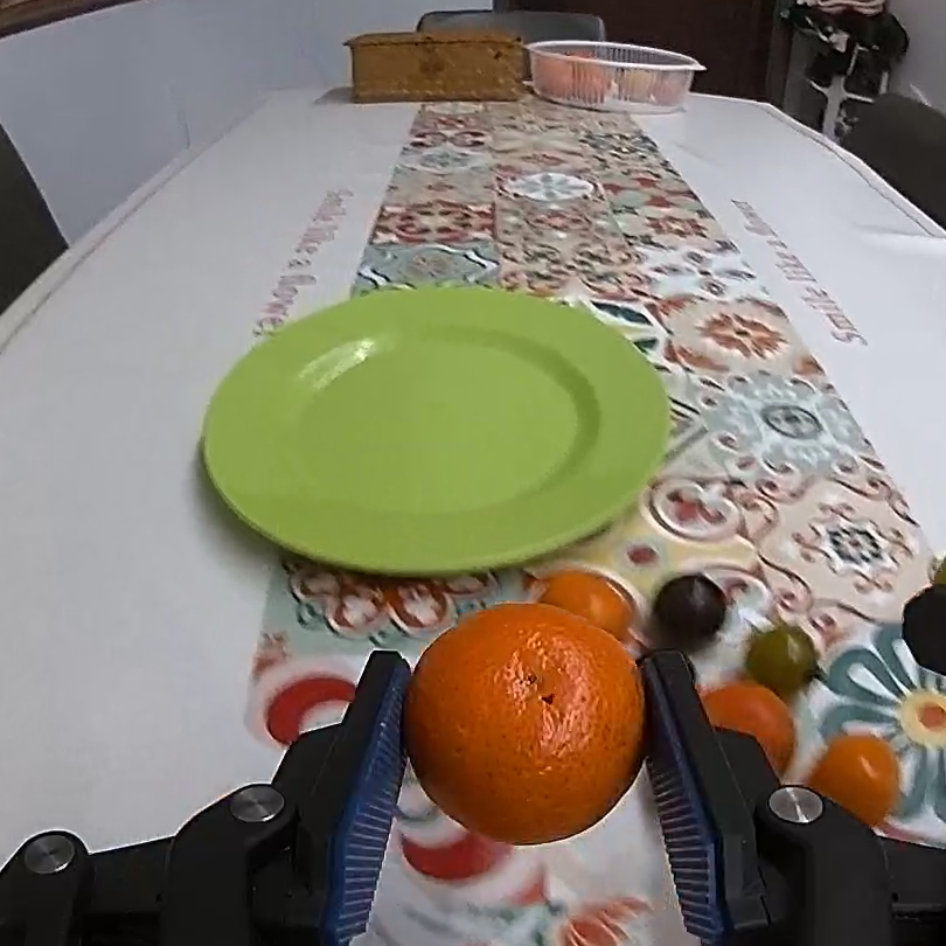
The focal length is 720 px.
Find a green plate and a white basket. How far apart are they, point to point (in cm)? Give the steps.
Green plate: pixel (445, 429), depth ≈ 34.4 cm
White basket: pixel (600, 76), depth ≈ 91.1 cm
Difference across the image ≈ 58.3 cm
Depth difference = 91.1 - 34.4 = 56.7 cm
Distance = sqrt(difference across the image^2 + depth difference^2) = sqrt(58.3^2 + 56.7^2) = 81.3 cm
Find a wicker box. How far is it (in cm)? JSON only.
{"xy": [392, 65], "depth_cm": 91.0}
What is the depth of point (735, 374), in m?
0.40
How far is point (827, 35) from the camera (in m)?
1.69
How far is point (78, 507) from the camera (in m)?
0.30
